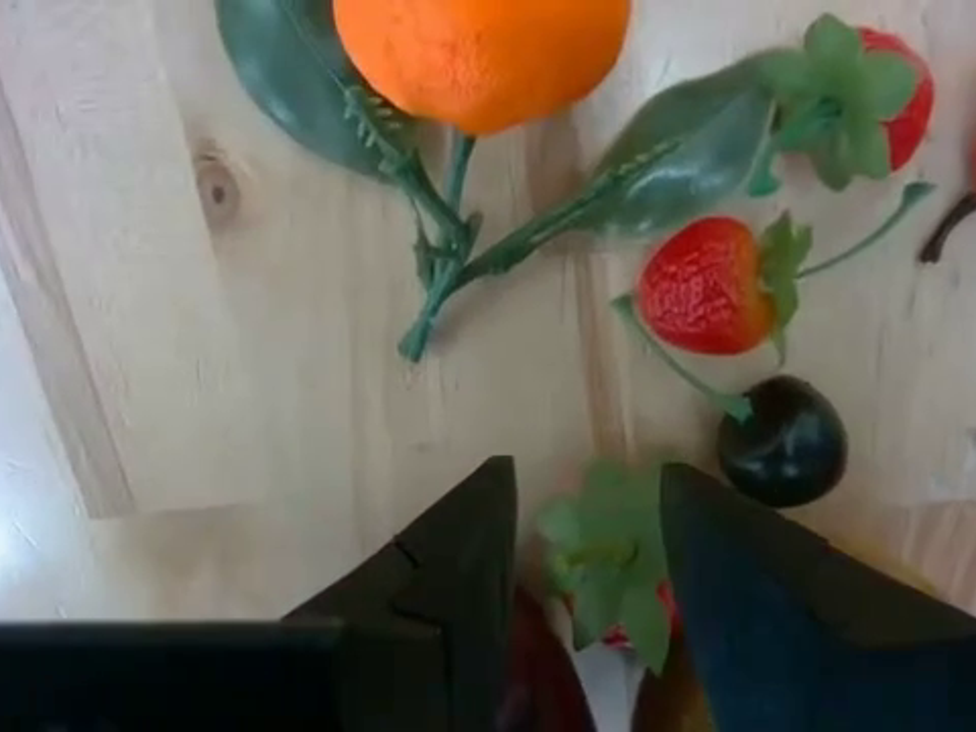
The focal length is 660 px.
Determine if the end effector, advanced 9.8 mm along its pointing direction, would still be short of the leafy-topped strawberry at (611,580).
Yes.
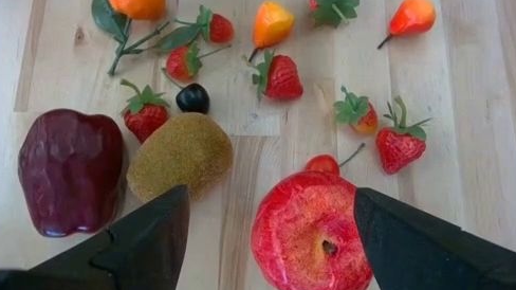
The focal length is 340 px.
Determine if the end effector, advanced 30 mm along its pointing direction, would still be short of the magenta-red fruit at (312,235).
Yes.
